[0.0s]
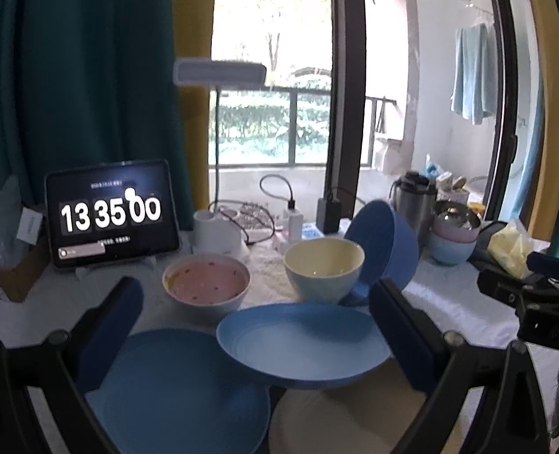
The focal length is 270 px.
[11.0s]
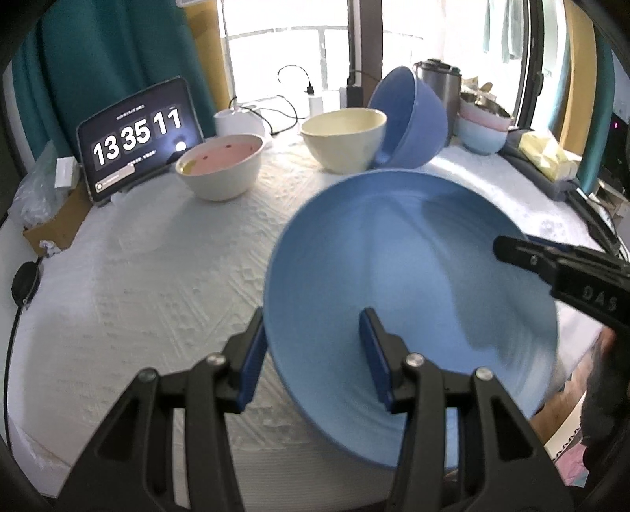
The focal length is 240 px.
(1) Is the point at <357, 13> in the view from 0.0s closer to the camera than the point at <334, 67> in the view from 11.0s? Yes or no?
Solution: Yes
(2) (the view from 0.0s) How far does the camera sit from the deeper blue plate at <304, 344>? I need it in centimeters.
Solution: Roughly 31.8 cm
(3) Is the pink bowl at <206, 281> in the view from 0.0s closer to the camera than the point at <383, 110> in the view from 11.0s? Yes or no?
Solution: No
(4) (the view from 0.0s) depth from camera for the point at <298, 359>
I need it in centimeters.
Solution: Roughly 29.4 cm
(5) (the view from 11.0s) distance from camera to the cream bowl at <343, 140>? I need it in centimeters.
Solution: Roughly 26.0 cm
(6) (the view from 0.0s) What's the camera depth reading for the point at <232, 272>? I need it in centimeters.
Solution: Roughly 39.4 cm
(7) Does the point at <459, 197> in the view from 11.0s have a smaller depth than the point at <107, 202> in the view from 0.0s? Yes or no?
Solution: Yes
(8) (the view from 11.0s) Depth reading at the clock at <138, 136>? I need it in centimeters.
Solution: Roughly 31.5 cm
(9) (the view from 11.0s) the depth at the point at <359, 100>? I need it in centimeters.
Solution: Roughly 39.7 cm
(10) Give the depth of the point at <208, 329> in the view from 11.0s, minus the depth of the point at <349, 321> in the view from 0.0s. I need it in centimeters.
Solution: -16.4 cm
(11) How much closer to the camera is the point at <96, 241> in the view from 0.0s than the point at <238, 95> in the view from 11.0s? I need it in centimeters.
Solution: 117.8 cm
